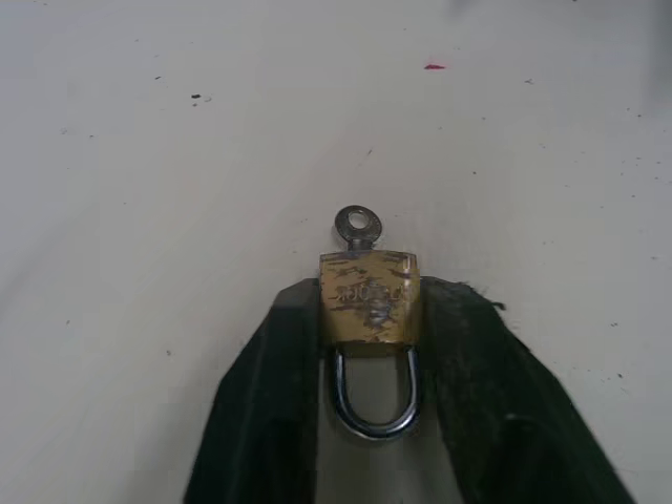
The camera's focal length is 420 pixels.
### Along the viewing direction, how far away is the spot at pixel (216, 355)?
9.5 cm

### What's the camera depth reading for the spot at pixel (517, 242)?
10.9 cm

### Checking: how far is the spot at pixel (507, 314) from my camera right now?
10.0 cm

### Find the depth of the spot at pixel (456, 277).
10.5 cm

### nearer the camera? the spot at pixel (593, 395) or the spot at pixel (358, 194)
the spot at pixel (593, 395)

### Range to the spot at pixel (58, 289)?
10.4 cm

### Report the point-to-point distance between the spot at pixel (358, 194) and the spot at pixel (456, 277).
3.5 cm

